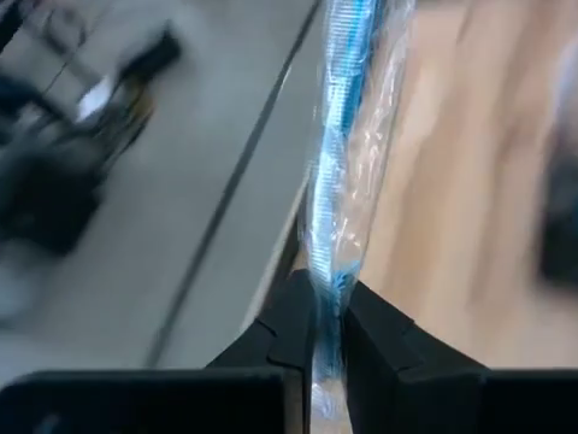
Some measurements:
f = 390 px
**Seen from the camera, which is farther off, pixel (288, 86) or pixel (229, 352)?**
pixel (288, 86)

**Of pixel (214, 207) and pixel (440, 115), which is a longer way from the camera?**
pixel (214, 207)

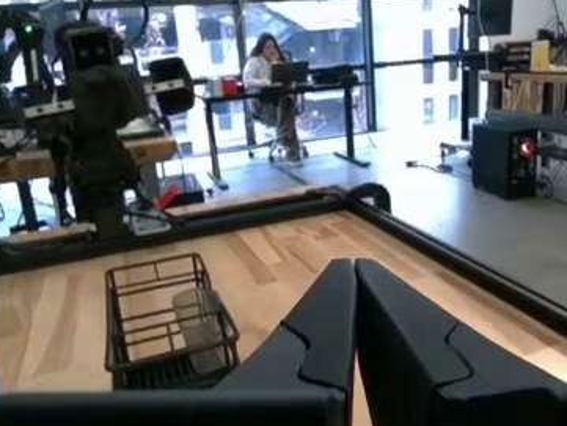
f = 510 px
**Seen from the camera, which is farther off, pixel (280, 10) or pixel (63, 156)?**
pixel (280, 10)

**Of pixel (69, 52) and pixel (500, 230), which is a longer way from the camera?**
pixel (500, 230)

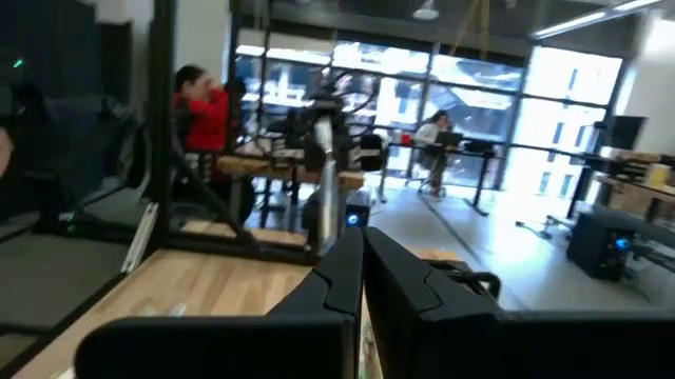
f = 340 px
**Seen from the camera, which is farther off, pixel (559, 232) or pixel (390, 359)?**
pixel (559, 232)

**Of pixel (409, 168) and pixel (333, 124), which is a longer way from the camera?**
pixel (409, 168)

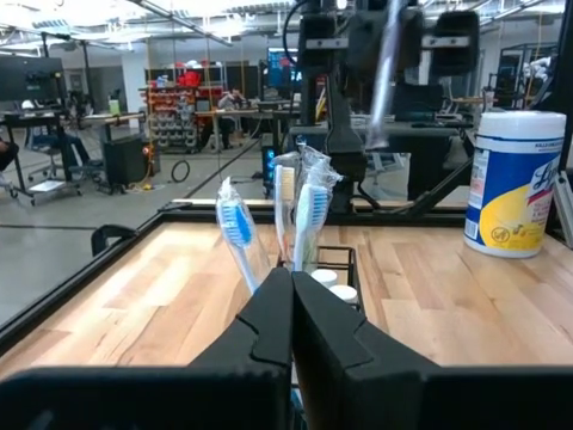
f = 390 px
**Seen from the camera, which is farther off, pixel (512, 112) or pixel (472, 361)?**
pixel (512, 112)

**Of pixel (447, 159) and pixel (485, 282), which is a longer way from the camera?**
pixel (447, 159)

